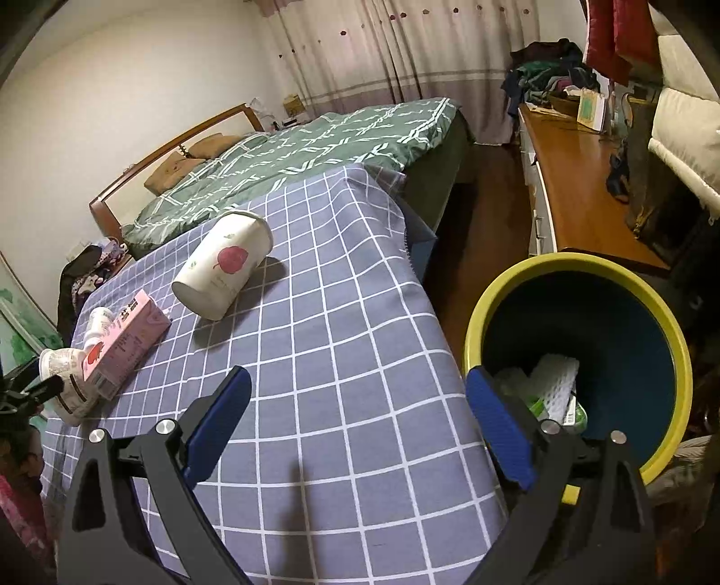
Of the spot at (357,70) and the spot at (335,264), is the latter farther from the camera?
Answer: no
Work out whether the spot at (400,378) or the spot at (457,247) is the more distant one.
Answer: the spot at (457,247)
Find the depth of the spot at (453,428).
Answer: about 114 millimeters
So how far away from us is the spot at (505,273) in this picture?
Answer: about 231 millimeters
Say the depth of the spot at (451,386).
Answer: about 131 millimeters
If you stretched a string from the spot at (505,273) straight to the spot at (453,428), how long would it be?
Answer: about 170 millimeters
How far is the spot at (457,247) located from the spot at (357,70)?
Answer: about 2305 millimeters
